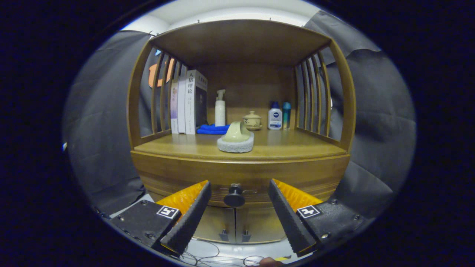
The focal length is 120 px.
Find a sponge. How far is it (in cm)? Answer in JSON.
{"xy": [236, 145], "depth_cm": 21.9}
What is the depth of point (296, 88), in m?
0.472
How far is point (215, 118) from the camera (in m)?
0.500
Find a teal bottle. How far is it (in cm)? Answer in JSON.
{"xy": [286, 114], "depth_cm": 50.3}
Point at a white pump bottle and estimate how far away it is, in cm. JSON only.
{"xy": [220, 109], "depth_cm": 48.5}
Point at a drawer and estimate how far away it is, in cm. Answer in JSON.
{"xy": [178, 174], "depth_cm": 20.2}
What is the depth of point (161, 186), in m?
0.211
